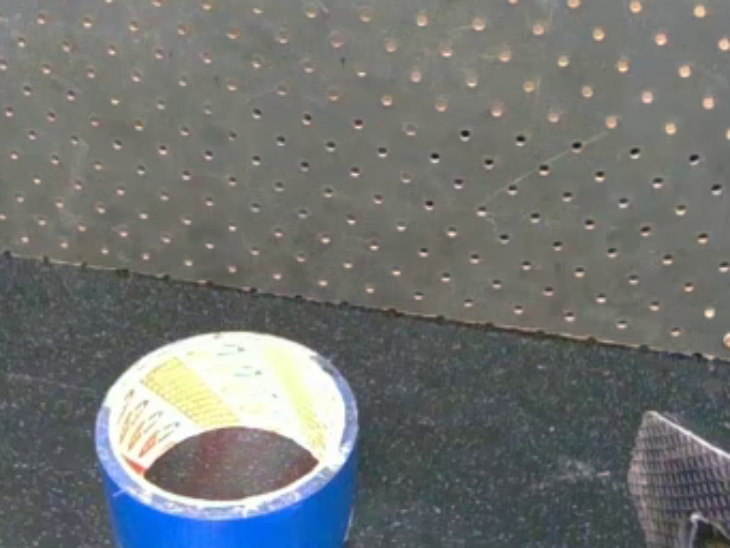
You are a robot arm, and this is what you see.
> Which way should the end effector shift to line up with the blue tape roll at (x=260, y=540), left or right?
left
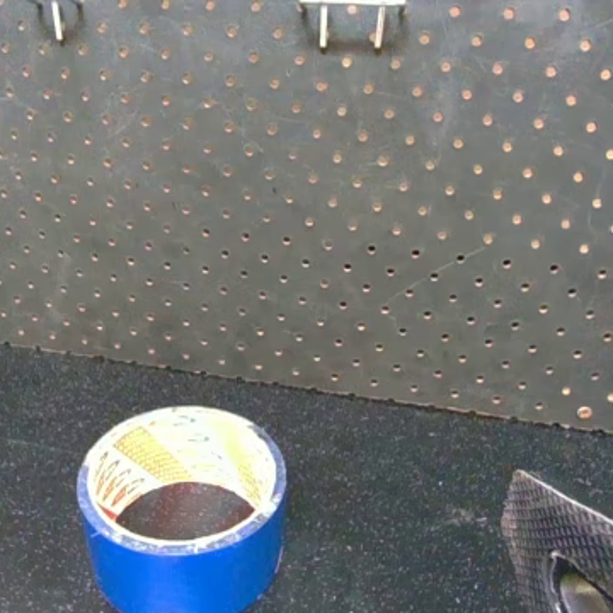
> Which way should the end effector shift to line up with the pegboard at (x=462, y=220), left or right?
right
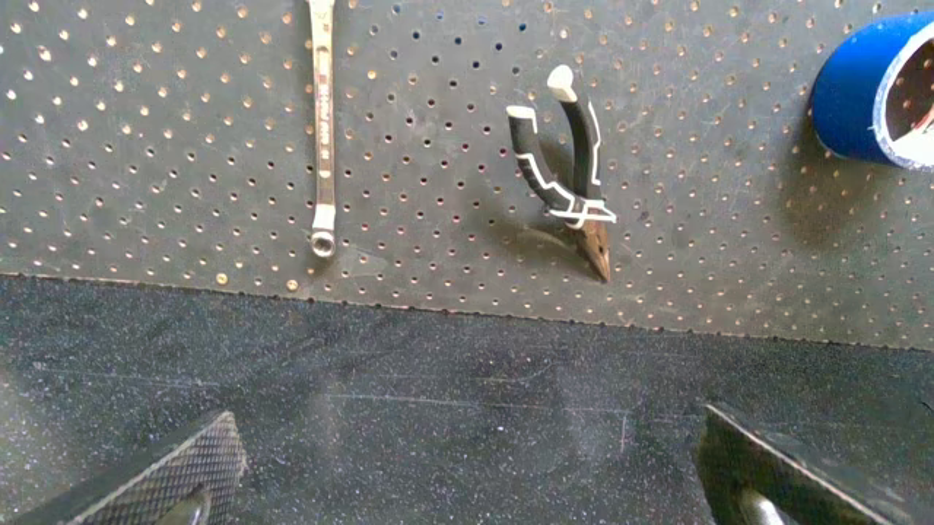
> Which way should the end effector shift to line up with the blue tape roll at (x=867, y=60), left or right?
right
